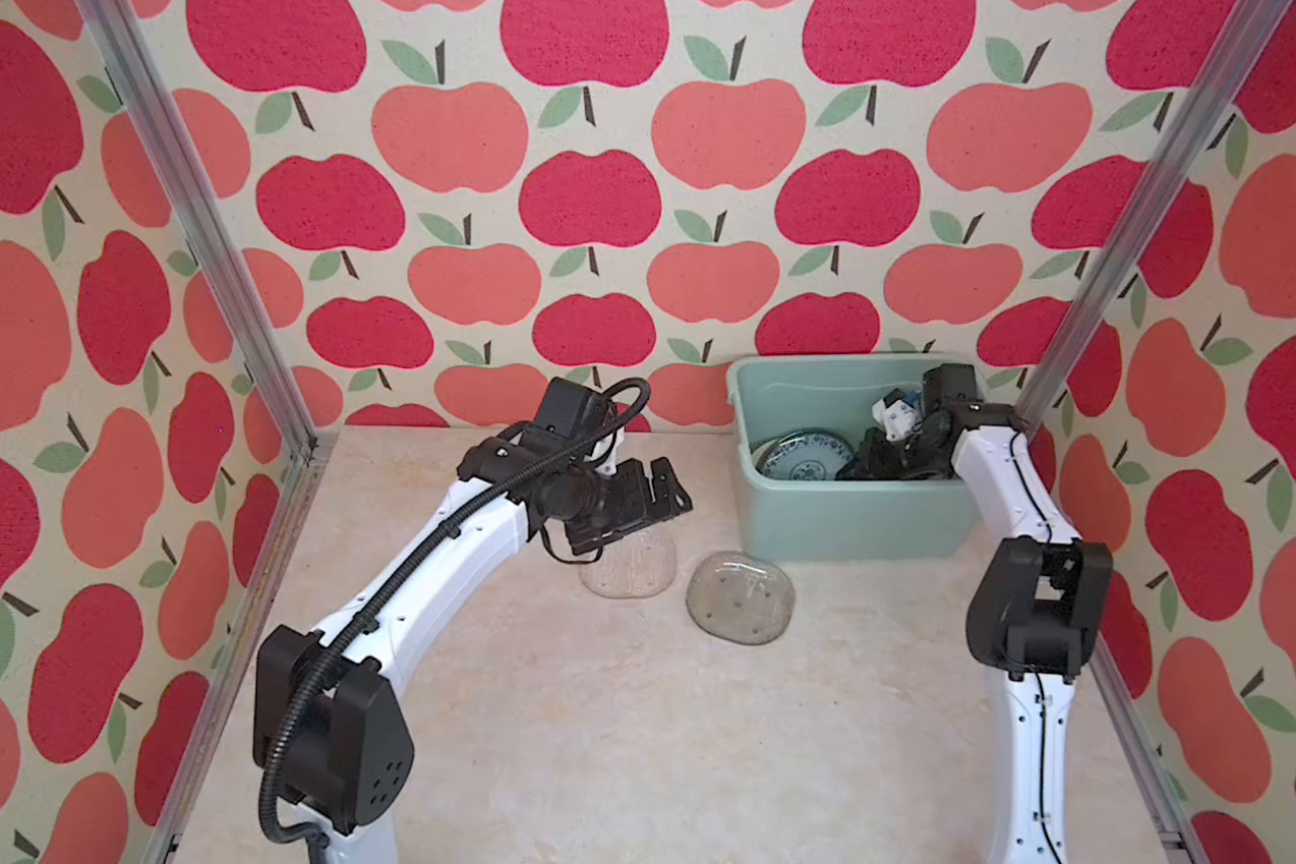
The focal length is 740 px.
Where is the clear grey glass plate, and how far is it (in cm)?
(735, 596), 104.7 cm
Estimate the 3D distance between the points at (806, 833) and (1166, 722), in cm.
49.2
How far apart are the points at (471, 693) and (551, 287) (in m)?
0.572
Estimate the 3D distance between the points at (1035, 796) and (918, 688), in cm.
28.7
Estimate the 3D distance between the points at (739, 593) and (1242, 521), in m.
0.574
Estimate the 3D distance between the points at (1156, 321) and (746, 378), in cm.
52.1
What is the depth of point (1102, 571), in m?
0.650
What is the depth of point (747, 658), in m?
0.985
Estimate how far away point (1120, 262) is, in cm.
98.7
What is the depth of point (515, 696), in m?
0.953
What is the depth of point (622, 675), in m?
0.967
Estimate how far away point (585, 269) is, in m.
1.049
